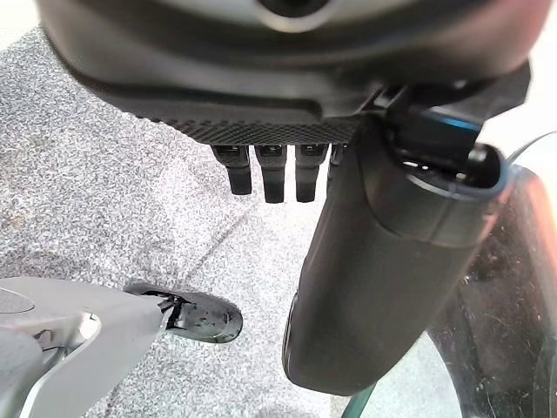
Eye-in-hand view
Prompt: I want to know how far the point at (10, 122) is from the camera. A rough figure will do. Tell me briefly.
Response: 422 mm from the camera.

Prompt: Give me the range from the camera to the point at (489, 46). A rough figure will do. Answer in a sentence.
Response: It's about 42 mm away.

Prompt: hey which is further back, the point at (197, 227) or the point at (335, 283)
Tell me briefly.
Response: The point at (197, 227), I'd say.

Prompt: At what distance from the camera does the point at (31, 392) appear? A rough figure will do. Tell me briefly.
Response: Looks like 126 mm.

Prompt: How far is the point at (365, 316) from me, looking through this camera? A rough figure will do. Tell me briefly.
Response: About 64 mm from the camera.

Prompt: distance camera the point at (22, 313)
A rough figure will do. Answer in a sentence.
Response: It's about 146 mm away.

